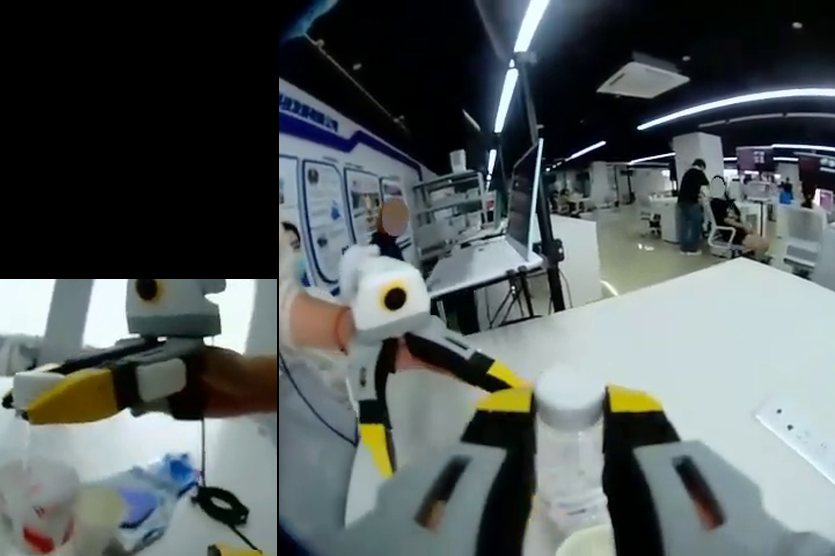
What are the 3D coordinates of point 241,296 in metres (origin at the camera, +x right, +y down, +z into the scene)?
(1.038, -1.122, 2.163)

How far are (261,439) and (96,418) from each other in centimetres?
130.4

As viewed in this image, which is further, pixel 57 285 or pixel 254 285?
pixel 57 285

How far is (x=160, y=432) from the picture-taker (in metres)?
0.833

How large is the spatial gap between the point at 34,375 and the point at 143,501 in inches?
12.01

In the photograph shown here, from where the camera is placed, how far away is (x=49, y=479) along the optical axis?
144mm

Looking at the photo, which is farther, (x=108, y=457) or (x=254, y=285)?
(x=254, y=285)

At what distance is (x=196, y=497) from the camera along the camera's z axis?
0.461m

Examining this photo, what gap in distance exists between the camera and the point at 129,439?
685 mm

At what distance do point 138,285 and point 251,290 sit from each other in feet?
8.111

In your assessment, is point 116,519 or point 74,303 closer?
point 116,519

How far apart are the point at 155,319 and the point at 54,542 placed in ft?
0.589

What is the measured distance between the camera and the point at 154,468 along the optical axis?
487 millimetres

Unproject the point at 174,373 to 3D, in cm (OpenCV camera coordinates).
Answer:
(2.3, -2.7, 16.1)

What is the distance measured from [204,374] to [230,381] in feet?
0.084

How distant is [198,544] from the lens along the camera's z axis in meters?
0.344

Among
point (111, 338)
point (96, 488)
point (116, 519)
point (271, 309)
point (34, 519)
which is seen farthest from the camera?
point (111, 338)

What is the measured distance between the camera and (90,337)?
9.376 ft

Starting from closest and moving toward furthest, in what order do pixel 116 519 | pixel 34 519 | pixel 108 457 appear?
1. pixel 34 519
2. pixel 116 519
3. pixel 108 457

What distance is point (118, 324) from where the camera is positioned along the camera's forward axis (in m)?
2.712

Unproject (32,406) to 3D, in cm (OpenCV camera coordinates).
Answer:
(-5.3, -0.6, 12.4)

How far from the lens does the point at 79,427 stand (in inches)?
26.30

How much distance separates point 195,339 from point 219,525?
334mm
